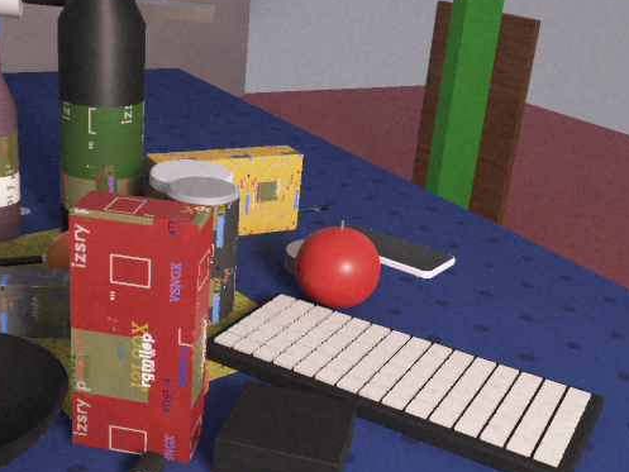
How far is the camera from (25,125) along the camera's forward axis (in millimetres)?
1324

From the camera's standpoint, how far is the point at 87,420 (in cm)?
56.6

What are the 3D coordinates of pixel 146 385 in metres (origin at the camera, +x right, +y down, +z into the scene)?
(-0.111, 0.098, 0.549)

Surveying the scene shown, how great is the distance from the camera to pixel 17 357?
2.018 feet

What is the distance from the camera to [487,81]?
108.14 inches

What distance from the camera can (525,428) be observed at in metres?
0.622

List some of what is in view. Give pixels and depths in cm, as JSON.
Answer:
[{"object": "bottle", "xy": [100, 84], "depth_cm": 82.4}, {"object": "phone", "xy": [406, 253], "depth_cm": 94.5}, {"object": "keyboard", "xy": [415, 387], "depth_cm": 65.9}]

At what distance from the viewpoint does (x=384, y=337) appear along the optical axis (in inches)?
29.07

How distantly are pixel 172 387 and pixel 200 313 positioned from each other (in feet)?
0.175

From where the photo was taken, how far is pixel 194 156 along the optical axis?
0.922m

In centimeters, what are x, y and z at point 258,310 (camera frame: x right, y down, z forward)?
(-5.0, 6.7, 75.6)

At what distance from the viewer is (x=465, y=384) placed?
672 mm
